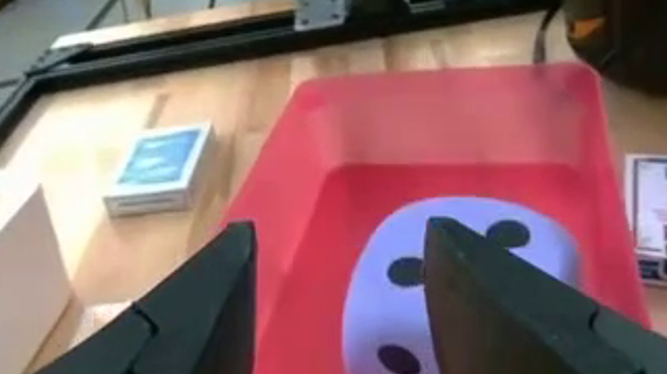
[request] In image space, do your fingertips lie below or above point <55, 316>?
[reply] above
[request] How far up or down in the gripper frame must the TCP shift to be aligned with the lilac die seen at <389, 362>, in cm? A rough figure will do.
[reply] 11 down
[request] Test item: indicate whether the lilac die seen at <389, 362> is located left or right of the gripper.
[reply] right
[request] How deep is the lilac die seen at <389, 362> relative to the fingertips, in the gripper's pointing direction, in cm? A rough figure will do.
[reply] 11
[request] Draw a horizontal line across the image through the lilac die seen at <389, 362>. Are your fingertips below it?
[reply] no
